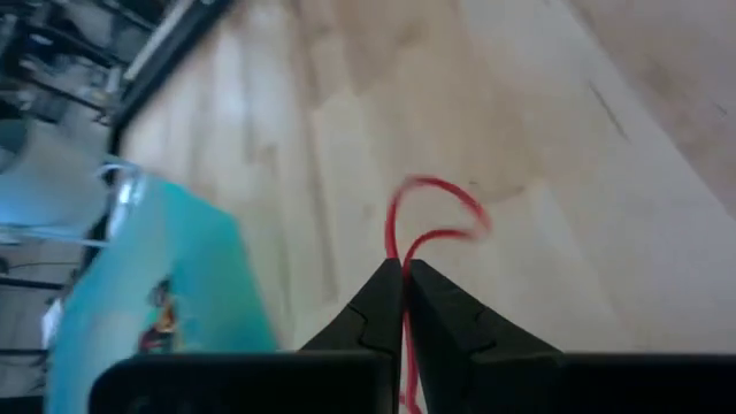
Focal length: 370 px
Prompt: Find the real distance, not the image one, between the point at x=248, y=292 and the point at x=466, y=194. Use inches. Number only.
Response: 6.7

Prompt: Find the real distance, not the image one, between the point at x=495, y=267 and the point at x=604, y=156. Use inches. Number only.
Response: 2.6

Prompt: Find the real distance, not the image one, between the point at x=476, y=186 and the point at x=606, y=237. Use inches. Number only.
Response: 2.5

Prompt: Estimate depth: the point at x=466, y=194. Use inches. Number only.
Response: 7.5

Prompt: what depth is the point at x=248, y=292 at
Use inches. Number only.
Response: 10.5

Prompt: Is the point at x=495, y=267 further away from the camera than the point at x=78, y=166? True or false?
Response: False

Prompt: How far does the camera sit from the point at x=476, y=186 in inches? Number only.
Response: 7.4

